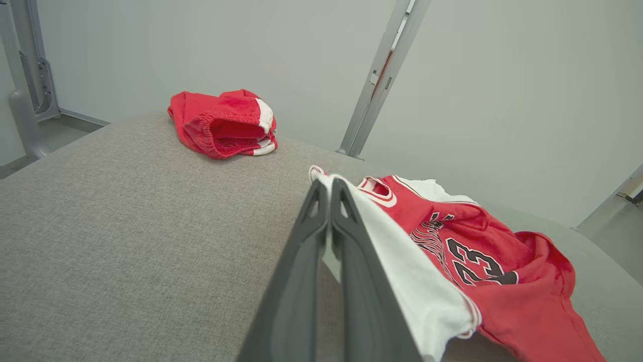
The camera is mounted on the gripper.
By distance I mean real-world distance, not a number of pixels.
<question>Please determine how far apart the point at (107, 163) and the point at (98, 182) are.</question>
<answer>Around 40 mm</answer>
<question>is the point at (538, 335) more distant from the lens than the point at (107, 163)</question>
<answer>No</answer>
<question>From the camera, how far is the point at (592, 184)?</question>
<answer>Around 829 mm</answer>
<question>Which is closest to the camera between the point at (506, 117) and the point at (98, 182)?</question>
<answer>The point at (98, 182)</answer>
<question>depth from camera for the point at (487, 153)</question>
<answer>Around 790 mm</answer>
<question>Let me know the depth of the point at (459, 56).</question>
<answer>Around 655 mm</answer>
<question>Please give distance of the point at (459, 56) from the point at (487, 153).</question>
<answer>Around 332 mm</answer>
<question>How long would a straight line from the point at (592, 184) to the point at (506, 117) be?</question>
<answer>Around 471 mm</answer>
